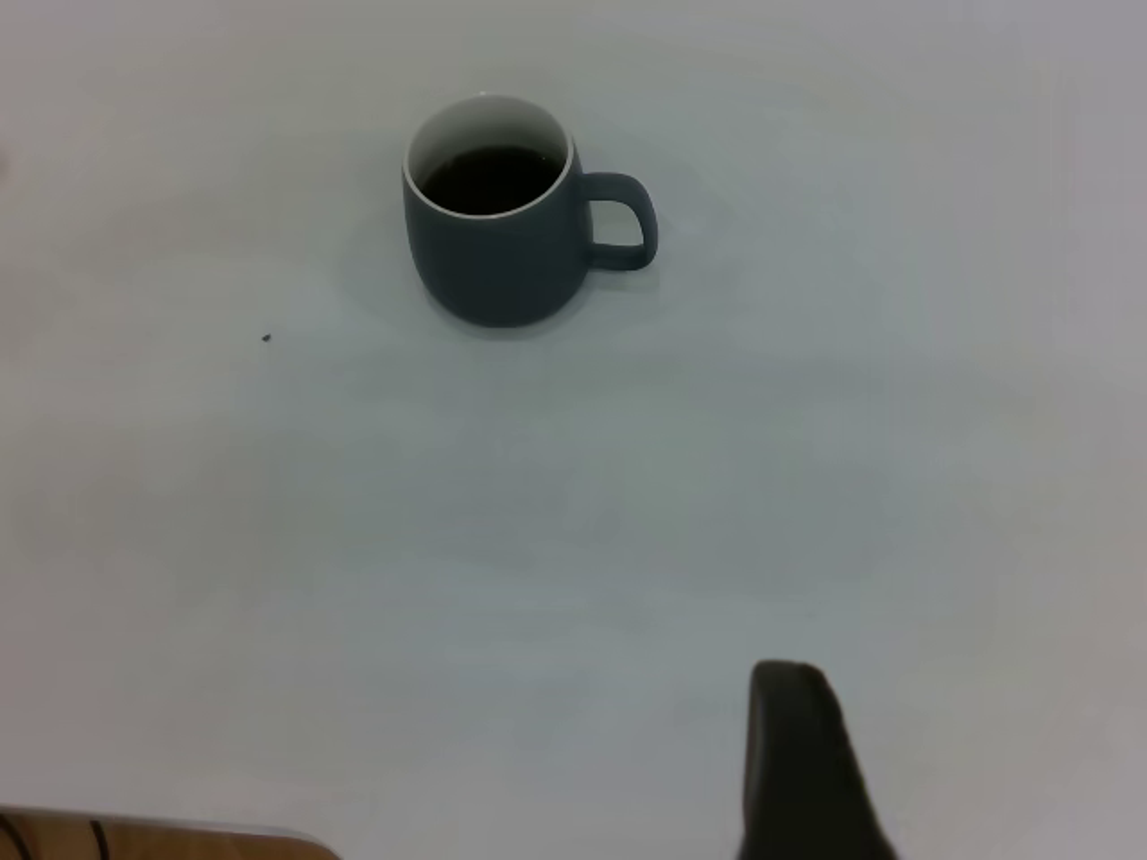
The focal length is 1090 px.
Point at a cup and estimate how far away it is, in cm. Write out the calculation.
Location: (500, 232)
Edges: (463, 100), (568, 301)
Size in pixels = sqrt((568 - 463)^2 + (301 - 100)^2) = 227 px
True size ≈ 11.7 cm
Distance = focal length * true size / size in pixels = 1090 * 11.7 / 227 = 56.2 cm
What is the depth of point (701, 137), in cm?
64.5
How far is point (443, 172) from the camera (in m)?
0.572
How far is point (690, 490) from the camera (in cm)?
53.2
